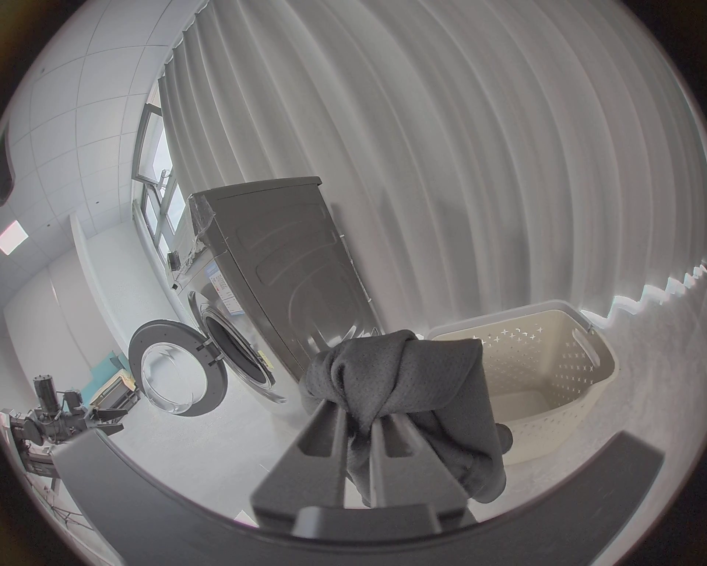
Query: From where the camera is, is point (415, 284) the more distant one compared to point (405, 219)?
Result: Yep
Query: Camera distance of point (366, 109) (cm)?
Result: 51.1 cm
Query: What depth would a depth sensor at the camera report for point (413, 176) (cm)?
Result: 61.4 cm
Query: In this picture, how far from the camera is point (253, 445) (cm)?
Result: 64.9 cm
Query: What's the z-distance of point (256, 365) from the camera (cm)?
Result: 65.2 cm
Query: What's the z-distance of point (241, 289) from the camera (cm)?
Result: 31.5 cm
